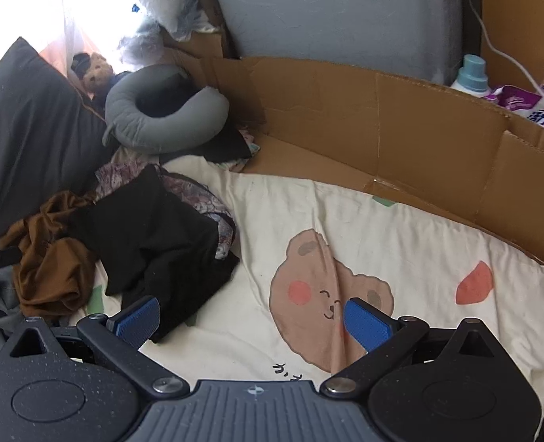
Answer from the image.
<question>So is the point at [449, 210] further from the camera than 20 centimetres, would you say?
[a] No
[b] Yes</question>
<answer>[b]</answer>
<question>Could you estimate how far the point at [214, 0] is from the camera?
[a] 181.1 centimetres
[b] 52.0 centimetres
[c] 97.1 centimetres
[d] 27.9 centimetres</question>
<answer>[b]</answer>
<question>If I'm looking through this camera, how far away is the point at [72, 211]?
[a] 101.0 centimetres
[b] 54.8 centimetres
[c] 343.8 centimetres
[d] 186.4 centimetres</question>
<answer>[b]</answer>
<question>Report the point-to-point distance between the point at [403, 134] and the point at [308, 237].
[a] 74.5 centimetres
[b] 51.0 centimetres
[c] 34.9 centimetres
[d] 23.9 centimetres</question>
<answer>[d]</answer>
